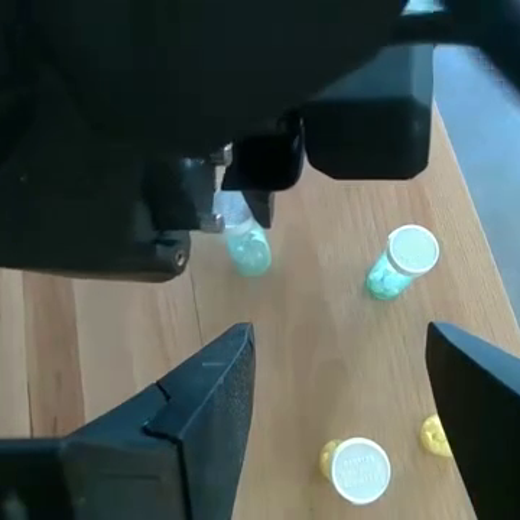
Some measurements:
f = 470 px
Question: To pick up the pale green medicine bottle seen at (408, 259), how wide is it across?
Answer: It's about 20 millimetres across.

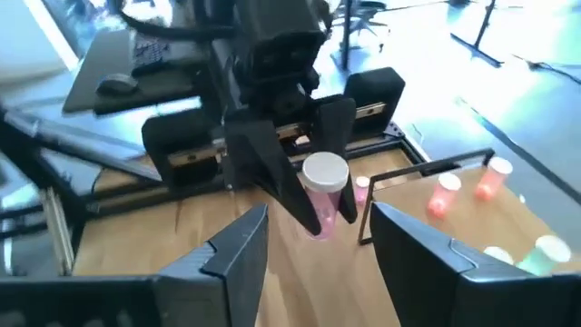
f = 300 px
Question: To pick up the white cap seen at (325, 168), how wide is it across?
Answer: It's about 24 millimetres across.

